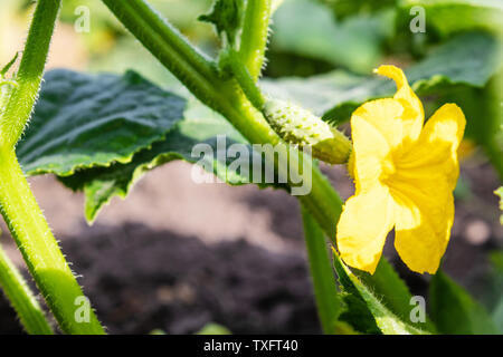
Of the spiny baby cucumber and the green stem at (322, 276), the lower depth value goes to the spiny baby cucumber.
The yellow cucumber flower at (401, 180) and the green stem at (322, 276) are 8.1 cm apart.
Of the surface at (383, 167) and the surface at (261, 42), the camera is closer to the surface at (383, 167).
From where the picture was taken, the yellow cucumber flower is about 22.6 cm away.
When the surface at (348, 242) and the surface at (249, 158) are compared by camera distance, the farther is the surface at (249, 158).
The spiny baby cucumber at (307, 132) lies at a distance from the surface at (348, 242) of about 3.3 cm.
